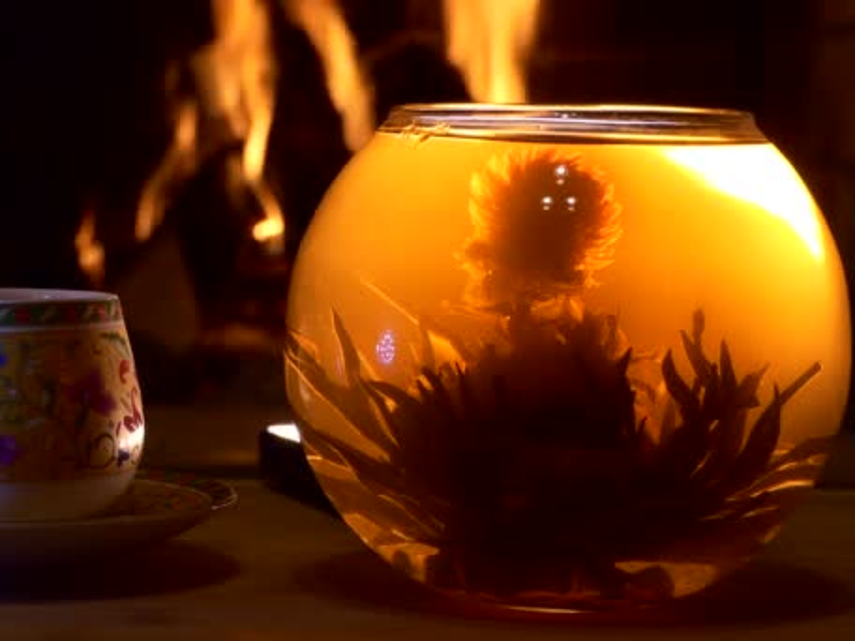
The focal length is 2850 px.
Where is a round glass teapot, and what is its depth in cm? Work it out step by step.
Location: (567, 347)
Edges: (285, 358), (848, 347)
Apparent size = √((848 - 285)² + (358 - 347)²) = 563 px
True size ≈ 13.3 cm
Distance from the camera = focal length · true size / apparent size = 2850 · 13.3 / 563 = 67.3 cm
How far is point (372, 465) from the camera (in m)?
0.69
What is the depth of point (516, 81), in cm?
106.2
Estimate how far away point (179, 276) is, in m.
1.08
